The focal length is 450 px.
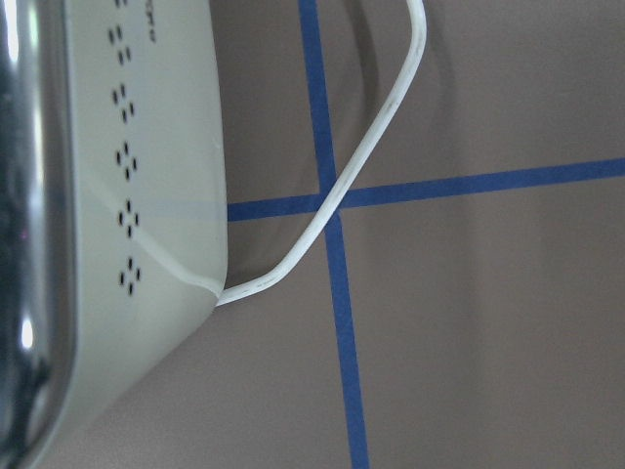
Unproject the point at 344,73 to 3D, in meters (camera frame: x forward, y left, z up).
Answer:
(0.253, -0.018, 0.091)

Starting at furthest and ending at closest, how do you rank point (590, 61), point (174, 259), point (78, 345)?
point (590, 61), point (174, 259), point (78, 345)

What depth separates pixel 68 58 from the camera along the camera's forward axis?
3.27 inches

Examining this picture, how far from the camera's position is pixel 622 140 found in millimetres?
254

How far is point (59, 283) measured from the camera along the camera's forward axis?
0.266 ft

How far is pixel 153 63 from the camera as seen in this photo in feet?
0.430

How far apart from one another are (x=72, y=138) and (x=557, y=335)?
262mm

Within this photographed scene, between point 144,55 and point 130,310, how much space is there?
0.225 ft

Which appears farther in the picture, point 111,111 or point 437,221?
point 437,221

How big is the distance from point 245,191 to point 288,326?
0.080 m

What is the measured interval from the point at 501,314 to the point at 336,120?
14.3 cm

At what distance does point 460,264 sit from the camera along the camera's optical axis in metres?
0.255

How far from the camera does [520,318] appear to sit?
0.839 ft

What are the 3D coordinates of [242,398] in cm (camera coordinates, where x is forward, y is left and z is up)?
(25.7, 4.0, -9.2)

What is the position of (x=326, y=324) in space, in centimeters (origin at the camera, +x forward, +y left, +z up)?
(25.6, -0.8, -5.0)

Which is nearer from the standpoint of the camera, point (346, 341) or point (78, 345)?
point (78, 345)

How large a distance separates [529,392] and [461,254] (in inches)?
3.44

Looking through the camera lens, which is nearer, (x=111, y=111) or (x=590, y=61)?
(x=111, y=111)

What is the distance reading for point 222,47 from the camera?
0.831 ft

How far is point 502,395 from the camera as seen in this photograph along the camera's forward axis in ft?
0.842

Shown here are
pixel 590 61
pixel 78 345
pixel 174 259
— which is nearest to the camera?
pixel 78 345

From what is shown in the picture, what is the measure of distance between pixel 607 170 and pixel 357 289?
15.6 cm

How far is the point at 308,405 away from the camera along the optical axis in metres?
0.257
